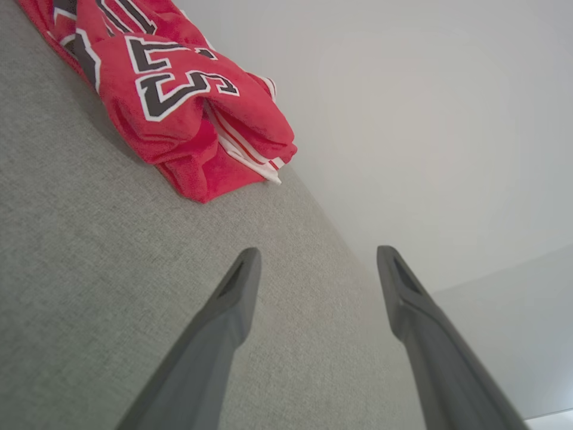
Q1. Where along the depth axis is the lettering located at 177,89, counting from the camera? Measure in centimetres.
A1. Roughly 16.7 centimetres

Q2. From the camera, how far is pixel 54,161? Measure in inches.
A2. Roughly 6.5 inches

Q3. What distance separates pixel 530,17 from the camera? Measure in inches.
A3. Roughly 15.9 inches

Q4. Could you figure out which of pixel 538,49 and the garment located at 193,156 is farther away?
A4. Pixel 538,49

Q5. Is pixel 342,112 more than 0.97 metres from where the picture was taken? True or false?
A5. False

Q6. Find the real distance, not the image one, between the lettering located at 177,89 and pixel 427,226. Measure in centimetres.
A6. Roughly 63.5 centimetres

